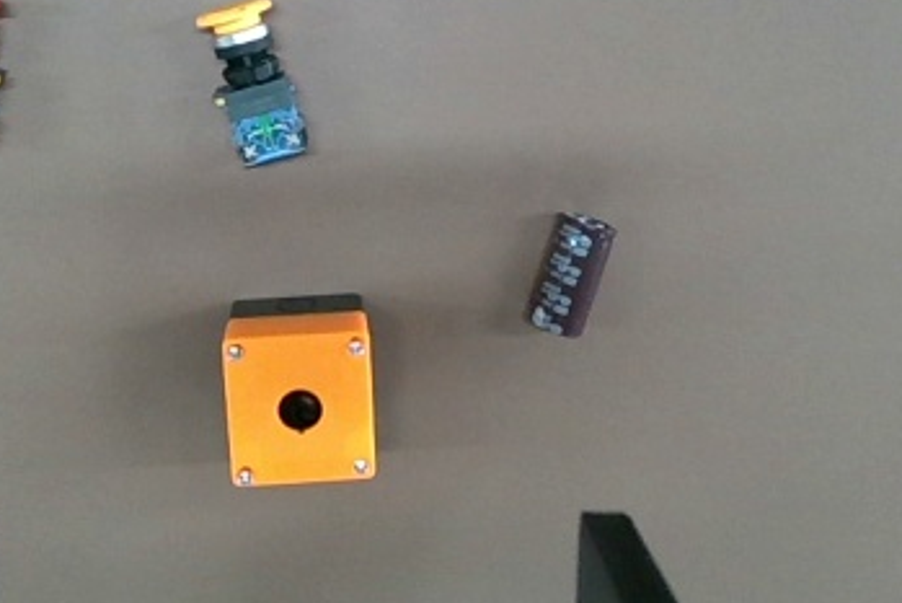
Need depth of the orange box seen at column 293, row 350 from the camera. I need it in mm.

490mm

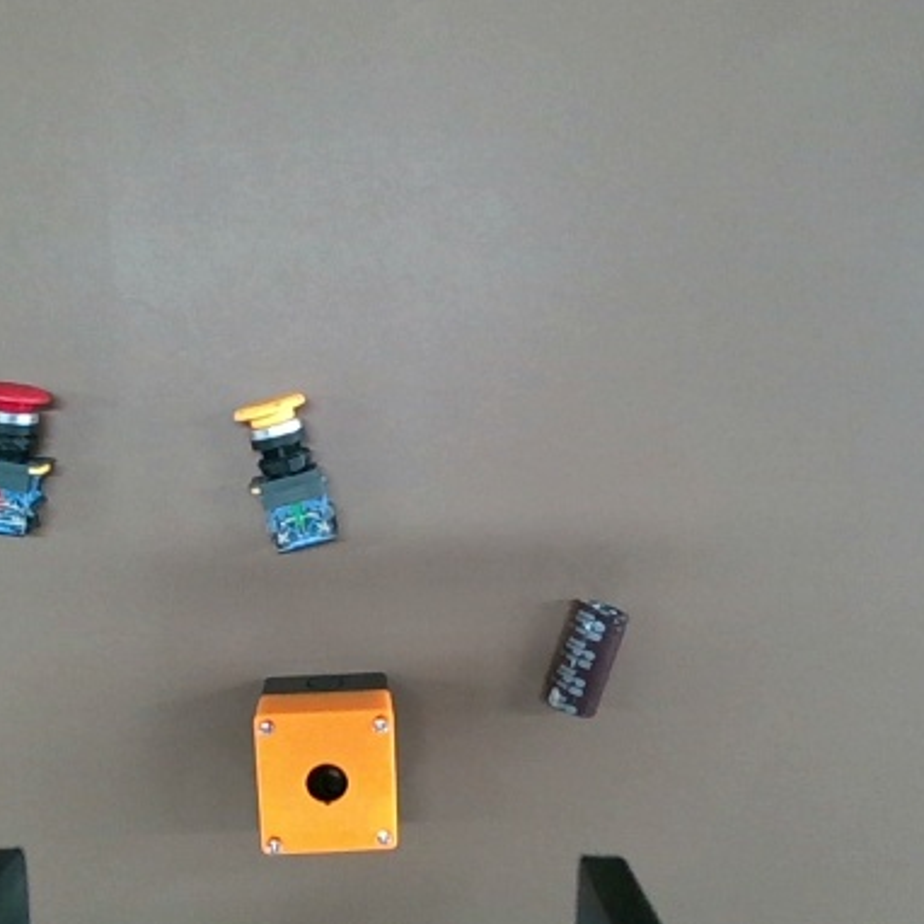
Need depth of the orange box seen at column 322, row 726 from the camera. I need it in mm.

485mm

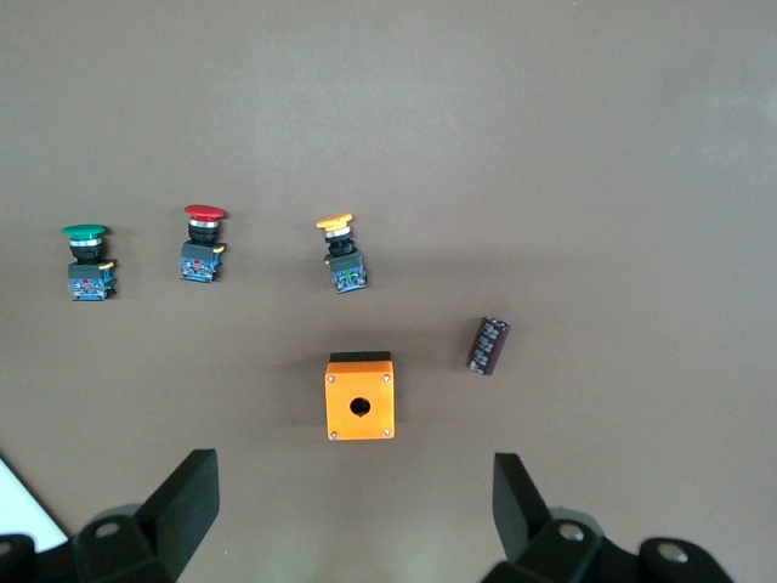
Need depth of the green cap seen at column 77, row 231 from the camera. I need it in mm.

482mm

